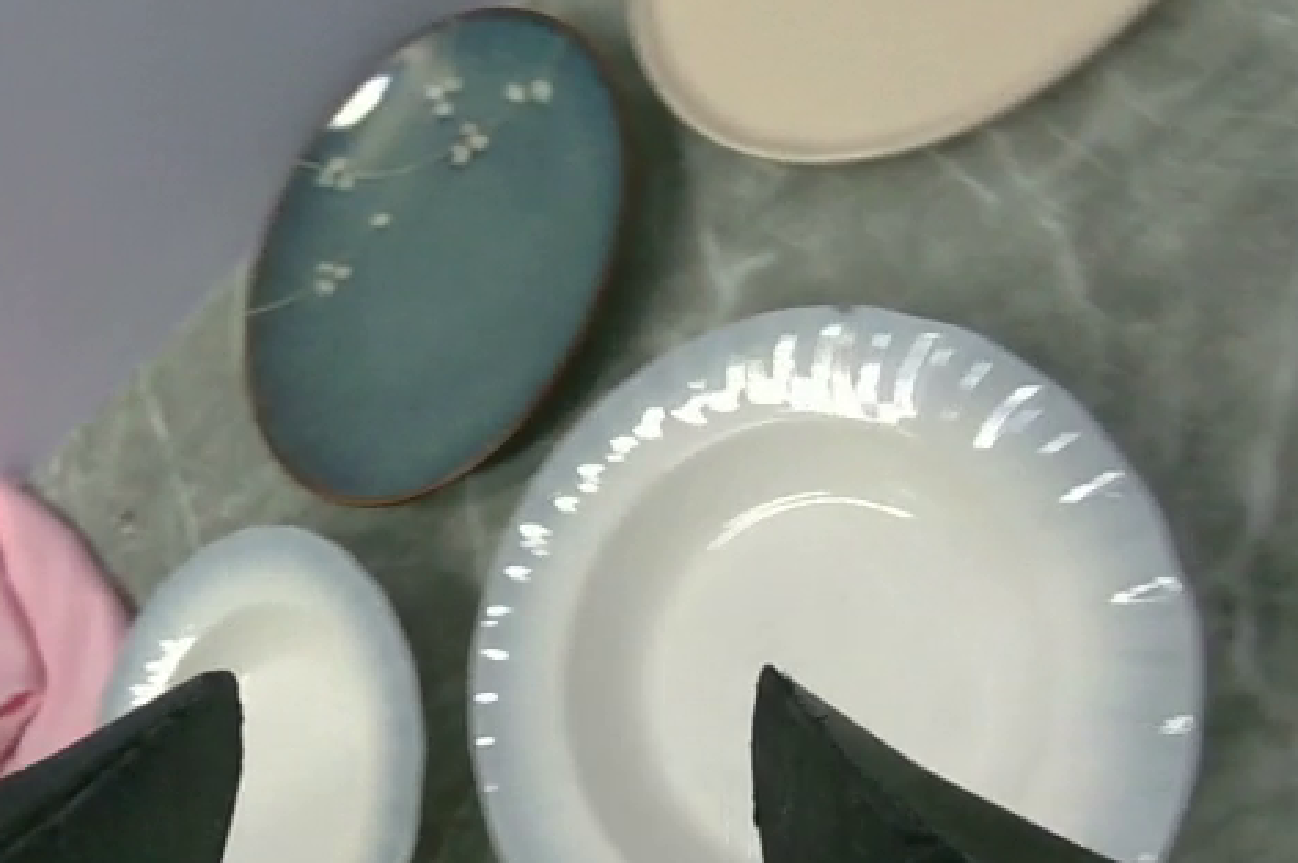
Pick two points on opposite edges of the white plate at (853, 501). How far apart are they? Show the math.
Physical size ~ 20.6 cm
Opposite edges: (500, 844), (1139, 483)
Size in the image = sqrt((1139 - 500)**2 + (844 - 483)**2) = 734 px
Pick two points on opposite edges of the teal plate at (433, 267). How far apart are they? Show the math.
Physical size ~ 20.8 cm
Opposite edges: (319, 490), (554, 20)
Size in the image = sqrt((554 - 319)**2 + (490 - 20)**2) = 525 px
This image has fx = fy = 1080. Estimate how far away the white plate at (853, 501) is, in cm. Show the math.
Distance from the camera = focal length * physical size / size in the image = 1080 * 20.6 / 734 = 30.3 cm
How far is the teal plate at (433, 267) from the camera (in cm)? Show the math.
Distance from the camera = focal length * physical size / size in the image = 1080 * 20.8 / 525 = 42.8 cm
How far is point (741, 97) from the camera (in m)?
0.379
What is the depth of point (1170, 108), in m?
0.298
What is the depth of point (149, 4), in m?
0.439
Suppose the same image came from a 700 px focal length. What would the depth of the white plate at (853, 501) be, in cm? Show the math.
Distance from the camera = focal length * physical size / size in the image = 700 * 20.6 / 734 = 19.6 cm
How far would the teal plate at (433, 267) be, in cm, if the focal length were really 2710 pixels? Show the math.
Distance from the camera = focal length * physical size / size in the image = 2710 * 20.8 / 525 = 107.4 cm
